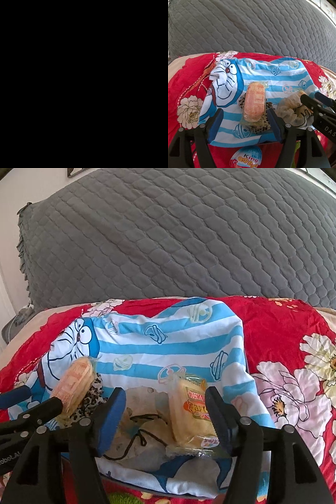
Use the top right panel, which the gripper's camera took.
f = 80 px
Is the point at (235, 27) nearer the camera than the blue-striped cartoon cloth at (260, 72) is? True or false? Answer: false
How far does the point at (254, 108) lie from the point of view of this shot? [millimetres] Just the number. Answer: 135
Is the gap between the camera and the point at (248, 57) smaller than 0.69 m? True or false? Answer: true
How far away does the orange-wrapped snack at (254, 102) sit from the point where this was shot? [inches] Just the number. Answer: 5.6
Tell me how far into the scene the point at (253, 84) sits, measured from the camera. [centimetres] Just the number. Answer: 17.1
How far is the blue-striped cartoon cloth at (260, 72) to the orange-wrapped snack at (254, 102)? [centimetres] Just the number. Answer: 14.0
